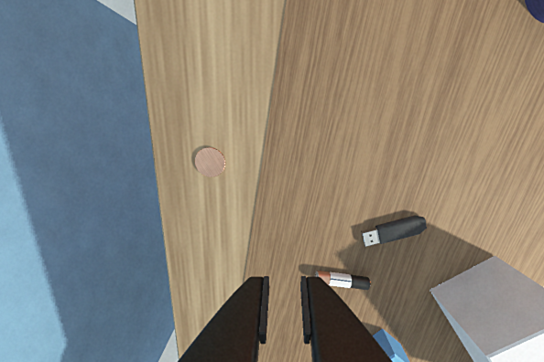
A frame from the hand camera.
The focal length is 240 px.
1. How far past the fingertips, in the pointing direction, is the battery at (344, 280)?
6.0 cm.
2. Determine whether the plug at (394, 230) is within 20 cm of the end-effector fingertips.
Yes.
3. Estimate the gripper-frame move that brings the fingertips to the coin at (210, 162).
Left: 5.4 cm, up: 1.2 cm, forward: 9.1 cm.
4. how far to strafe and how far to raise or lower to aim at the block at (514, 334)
Right: 14.6 cm, down: 7.2 cm.
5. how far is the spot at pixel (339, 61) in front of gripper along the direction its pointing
11.0 cm.
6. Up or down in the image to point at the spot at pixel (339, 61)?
Up.
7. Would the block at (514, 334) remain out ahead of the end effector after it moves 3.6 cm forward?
No.
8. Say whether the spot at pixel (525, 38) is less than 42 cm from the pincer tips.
Yes.
